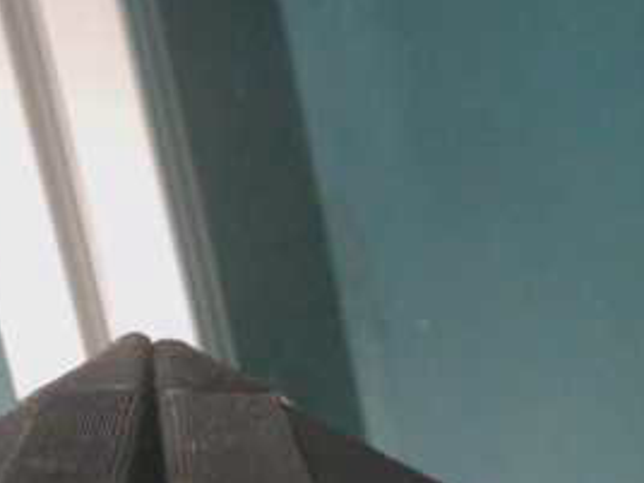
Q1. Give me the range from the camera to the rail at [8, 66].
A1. Somewhere near 22.3 cm.

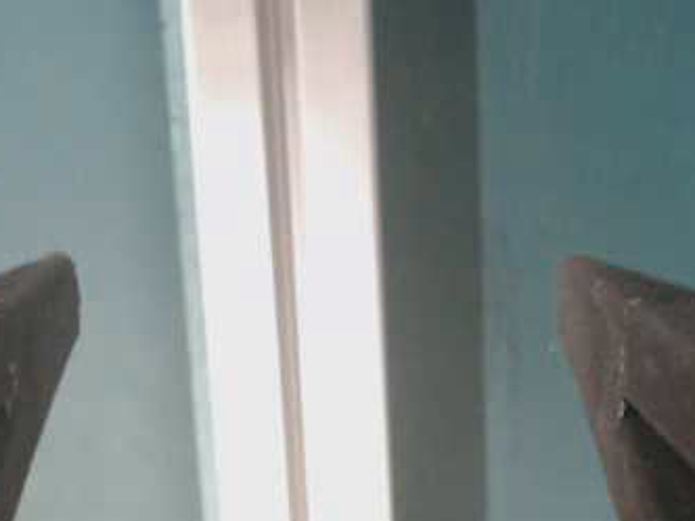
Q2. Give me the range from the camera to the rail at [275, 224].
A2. Somewhere near 22.8 cm.

